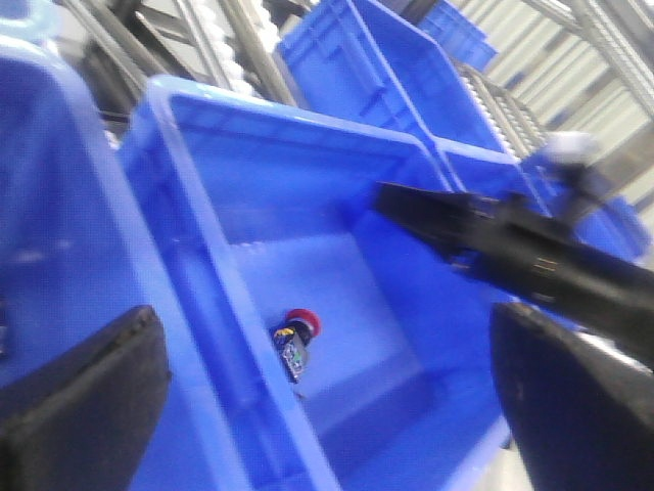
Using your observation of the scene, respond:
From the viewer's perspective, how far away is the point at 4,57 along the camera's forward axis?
0.829ft

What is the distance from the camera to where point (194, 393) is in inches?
9.07

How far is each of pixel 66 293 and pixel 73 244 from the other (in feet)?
0.094

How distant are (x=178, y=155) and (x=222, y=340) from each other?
0.369ft

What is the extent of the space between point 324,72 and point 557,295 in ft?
1.865

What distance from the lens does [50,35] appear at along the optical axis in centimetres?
28.1

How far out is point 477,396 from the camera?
575mm

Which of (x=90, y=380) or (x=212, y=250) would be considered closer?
(x=90, y=380)

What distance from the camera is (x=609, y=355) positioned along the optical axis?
7.9cm

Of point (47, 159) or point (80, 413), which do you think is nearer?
point (80, 413)

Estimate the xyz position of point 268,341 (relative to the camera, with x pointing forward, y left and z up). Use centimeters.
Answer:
(27.7, 3.3, -6.5)

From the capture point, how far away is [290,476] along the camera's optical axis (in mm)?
268

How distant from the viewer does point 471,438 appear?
40.5cm

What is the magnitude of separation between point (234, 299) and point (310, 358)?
0.929 ft

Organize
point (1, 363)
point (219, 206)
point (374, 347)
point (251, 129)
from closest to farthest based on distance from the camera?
1. point (1, 363)
2. point (251, 129)
3. point (219, 206)
4. point (374, 347)

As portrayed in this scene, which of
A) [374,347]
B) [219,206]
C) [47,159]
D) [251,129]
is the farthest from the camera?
[374,347]

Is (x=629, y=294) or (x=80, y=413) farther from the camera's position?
(x=629, y=294)

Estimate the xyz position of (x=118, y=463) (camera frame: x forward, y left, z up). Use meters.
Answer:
(0.085, 0.035, -0.041)

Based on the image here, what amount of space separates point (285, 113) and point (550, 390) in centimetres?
37.7

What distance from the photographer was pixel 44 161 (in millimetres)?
282

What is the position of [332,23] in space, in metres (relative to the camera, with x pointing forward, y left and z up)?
(0.800, -0.008, 0.317)

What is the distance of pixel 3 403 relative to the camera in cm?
6.9

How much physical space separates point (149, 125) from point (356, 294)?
408mm
